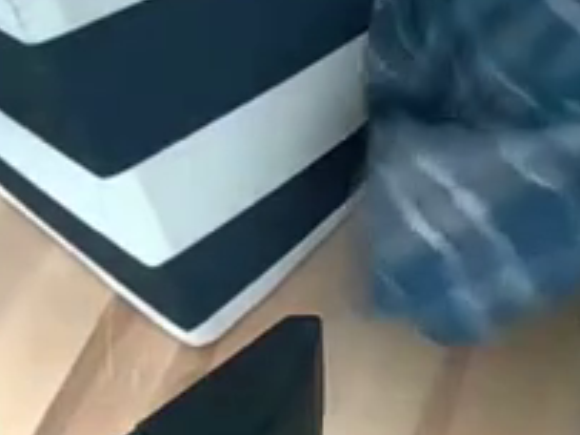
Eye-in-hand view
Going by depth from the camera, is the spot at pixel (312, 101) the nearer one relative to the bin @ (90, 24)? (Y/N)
N
